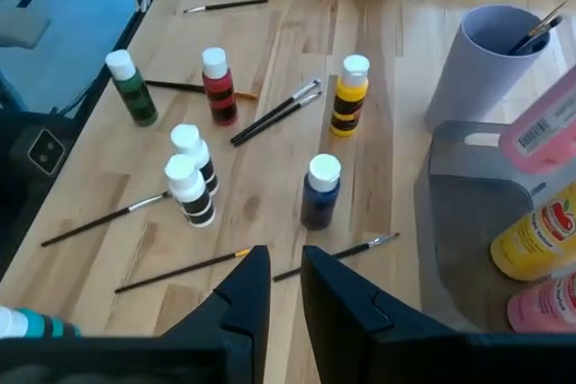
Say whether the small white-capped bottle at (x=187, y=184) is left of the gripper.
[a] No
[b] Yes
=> [b] Yes
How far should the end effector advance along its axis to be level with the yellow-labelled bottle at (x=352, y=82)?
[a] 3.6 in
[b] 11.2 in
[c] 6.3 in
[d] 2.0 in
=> [b] 11.2 in
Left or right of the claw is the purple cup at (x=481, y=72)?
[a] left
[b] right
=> [b] right
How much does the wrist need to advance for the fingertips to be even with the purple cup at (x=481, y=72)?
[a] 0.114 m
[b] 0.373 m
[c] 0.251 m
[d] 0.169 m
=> [c] 0.251 m
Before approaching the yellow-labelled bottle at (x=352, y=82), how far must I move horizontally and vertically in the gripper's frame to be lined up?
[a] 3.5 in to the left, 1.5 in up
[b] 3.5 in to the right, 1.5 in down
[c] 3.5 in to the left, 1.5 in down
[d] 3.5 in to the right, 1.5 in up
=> [d] 3.5 in to the right, 1.5 in up
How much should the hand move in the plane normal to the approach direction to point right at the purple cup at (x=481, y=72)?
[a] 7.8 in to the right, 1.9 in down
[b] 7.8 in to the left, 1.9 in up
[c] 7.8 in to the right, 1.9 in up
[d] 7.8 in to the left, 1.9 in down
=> [c] 7.8 in to the right, 1.9 in up
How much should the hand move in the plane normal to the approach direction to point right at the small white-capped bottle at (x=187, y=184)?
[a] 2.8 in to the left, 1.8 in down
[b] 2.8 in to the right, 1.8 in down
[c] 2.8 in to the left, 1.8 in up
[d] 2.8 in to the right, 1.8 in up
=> [a] 2.8 in to the left, 1.8 in down
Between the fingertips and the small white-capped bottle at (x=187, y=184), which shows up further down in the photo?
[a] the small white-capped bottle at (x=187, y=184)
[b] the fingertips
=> [b] the fingertips
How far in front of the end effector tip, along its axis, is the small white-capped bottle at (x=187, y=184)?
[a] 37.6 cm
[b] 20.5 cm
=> [b] 20.5 cm
